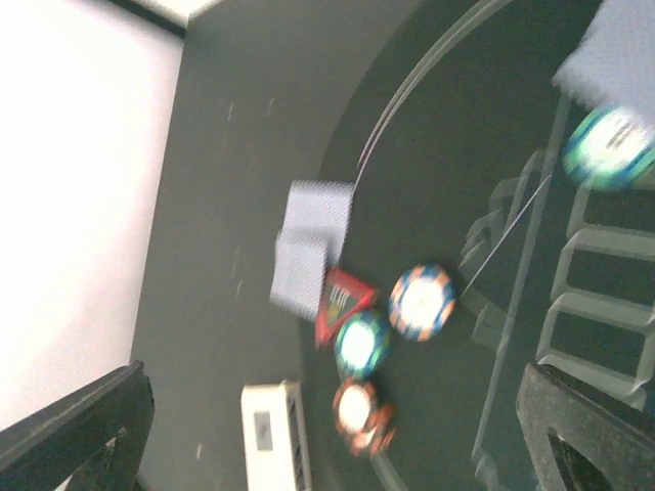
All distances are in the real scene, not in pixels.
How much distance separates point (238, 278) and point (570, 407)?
1.310 feet

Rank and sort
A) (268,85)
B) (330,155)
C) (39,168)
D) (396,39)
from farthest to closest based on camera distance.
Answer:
1. (39,168)
2. (268,85)
3. (330,155)
4. (396,39)

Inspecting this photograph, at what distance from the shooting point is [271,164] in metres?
0.430

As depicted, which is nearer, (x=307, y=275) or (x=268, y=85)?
(x=307, y=275)

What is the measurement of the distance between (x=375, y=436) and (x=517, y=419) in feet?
0.310

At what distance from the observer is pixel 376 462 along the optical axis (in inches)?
11.41

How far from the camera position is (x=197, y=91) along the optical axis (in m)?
0.588

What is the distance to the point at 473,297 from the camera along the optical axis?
0.254 meters

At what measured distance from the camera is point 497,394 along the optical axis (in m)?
0.236

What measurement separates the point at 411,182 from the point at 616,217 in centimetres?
13.1

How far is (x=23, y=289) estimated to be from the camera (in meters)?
0.595

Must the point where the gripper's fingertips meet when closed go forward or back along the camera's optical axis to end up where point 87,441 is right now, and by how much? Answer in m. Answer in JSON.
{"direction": "back", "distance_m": 0.024}

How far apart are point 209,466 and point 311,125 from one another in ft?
1.274

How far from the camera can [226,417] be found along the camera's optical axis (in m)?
0.434

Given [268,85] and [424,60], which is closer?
[424,60]

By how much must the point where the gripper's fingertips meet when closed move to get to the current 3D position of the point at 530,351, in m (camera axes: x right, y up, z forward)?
(0.115, -0.026, 0.130)

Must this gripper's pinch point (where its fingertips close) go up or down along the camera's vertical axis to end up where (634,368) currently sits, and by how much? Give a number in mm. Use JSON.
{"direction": "down", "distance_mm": 26}

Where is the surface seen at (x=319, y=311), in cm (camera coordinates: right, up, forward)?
(-0.3, -5.4, 33.8)

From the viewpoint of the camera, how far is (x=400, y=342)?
28.8cm

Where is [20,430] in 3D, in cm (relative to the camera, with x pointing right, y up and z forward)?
(-4.8, -2.9, 6.2)

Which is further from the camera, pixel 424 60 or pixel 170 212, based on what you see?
pixel 170 212

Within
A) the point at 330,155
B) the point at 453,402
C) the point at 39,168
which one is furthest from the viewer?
the point at 39,168

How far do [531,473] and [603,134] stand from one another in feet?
0.609

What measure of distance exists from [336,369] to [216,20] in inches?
20.42

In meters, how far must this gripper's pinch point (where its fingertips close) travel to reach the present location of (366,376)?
0.220

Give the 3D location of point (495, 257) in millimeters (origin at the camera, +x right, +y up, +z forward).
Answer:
(107, -6, 247)

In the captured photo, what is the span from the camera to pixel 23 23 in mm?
555
